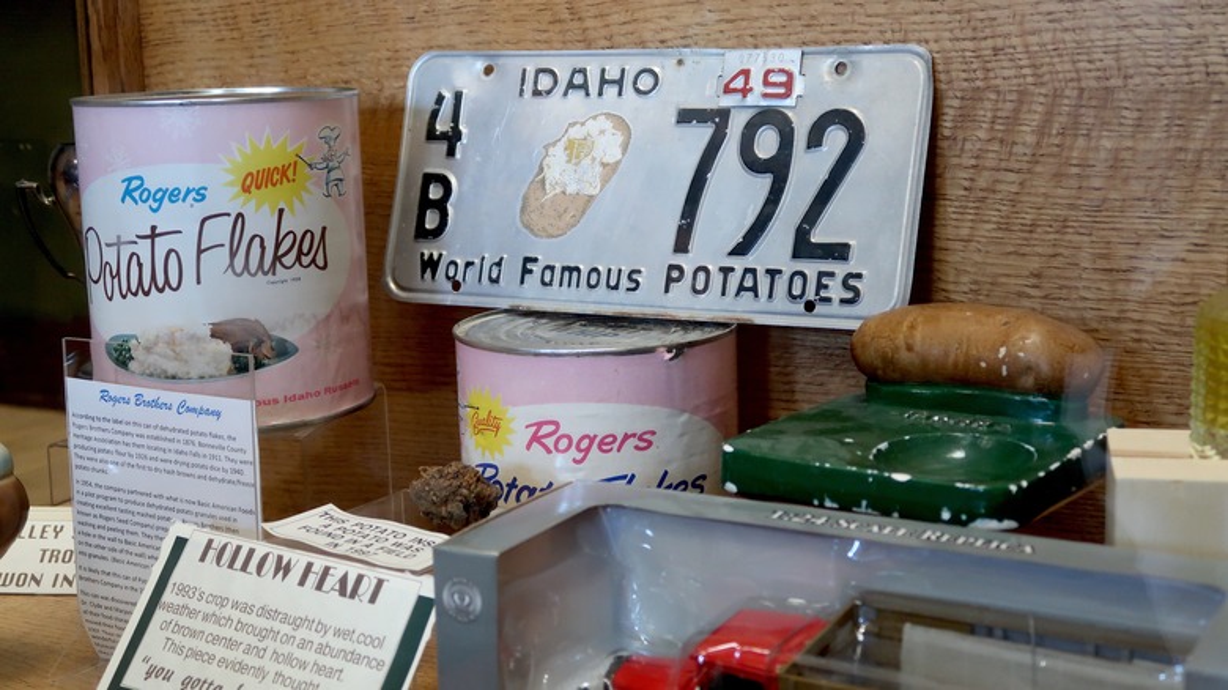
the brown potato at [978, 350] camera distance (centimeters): 107.0
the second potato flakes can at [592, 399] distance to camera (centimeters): 109.9
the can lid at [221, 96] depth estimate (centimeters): 115.5
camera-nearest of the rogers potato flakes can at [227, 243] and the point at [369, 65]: rogers potato flakes can at [227, 243]
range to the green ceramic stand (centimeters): 101.7
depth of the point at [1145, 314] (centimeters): 112.1
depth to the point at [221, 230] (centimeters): 114.6
